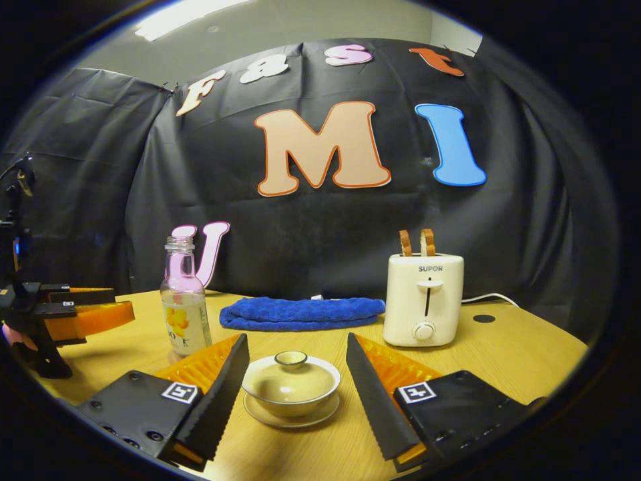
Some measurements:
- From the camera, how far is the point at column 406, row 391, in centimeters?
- Roughly 6.2 centimeters
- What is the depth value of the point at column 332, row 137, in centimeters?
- Roughly 55.5 centimeters
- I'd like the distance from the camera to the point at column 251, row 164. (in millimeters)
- Roughly 626 millimeters
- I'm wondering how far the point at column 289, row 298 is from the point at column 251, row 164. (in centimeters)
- Roughly 50.9 centimeters
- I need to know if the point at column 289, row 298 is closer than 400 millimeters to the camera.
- No
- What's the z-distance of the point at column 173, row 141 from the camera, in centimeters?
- Roughly 71.4 centimeters
